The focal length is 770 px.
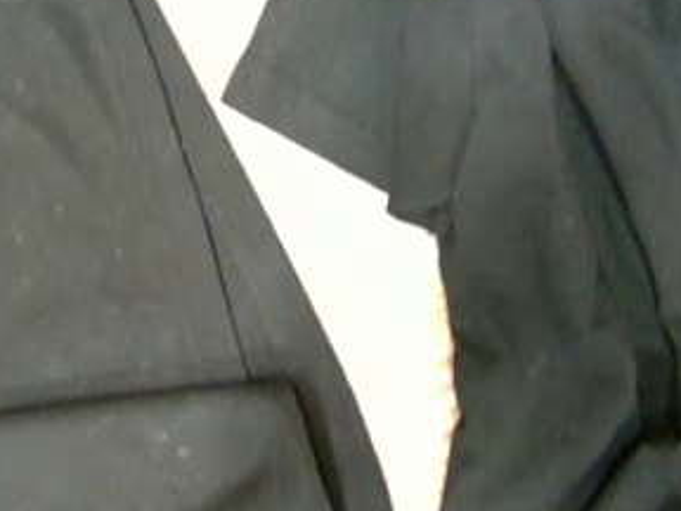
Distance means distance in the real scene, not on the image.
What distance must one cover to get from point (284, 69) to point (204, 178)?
0.152 ft

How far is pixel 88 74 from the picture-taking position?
0.266 m

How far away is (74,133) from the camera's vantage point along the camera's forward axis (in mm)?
270

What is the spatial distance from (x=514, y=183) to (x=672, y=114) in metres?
0.052

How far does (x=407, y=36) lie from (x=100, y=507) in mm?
204

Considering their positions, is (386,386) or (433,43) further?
(386,386)

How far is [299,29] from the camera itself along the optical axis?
0.826ft

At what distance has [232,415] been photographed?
0.276 m

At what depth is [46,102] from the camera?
0.269 metres

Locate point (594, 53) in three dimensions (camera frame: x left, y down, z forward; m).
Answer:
(-0.073, -0.059, 0.240)

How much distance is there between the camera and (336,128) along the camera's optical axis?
258mm

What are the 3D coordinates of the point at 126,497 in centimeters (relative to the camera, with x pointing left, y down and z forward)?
(8.2, 9.3, 28.3)

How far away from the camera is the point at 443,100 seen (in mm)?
242

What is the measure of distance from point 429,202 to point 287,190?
5.1 cm

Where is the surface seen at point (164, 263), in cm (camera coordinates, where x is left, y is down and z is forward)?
(6.4, 0.3, 27.2)

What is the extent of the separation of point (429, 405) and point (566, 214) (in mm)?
80

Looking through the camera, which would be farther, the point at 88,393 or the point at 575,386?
the point at 88,393

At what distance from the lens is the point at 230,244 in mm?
269

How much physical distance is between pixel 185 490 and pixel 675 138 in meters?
0.202

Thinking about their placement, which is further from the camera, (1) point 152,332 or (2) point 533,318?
(1) point 152,332

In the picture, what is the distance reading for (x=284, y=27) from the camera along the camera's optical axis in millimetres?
252
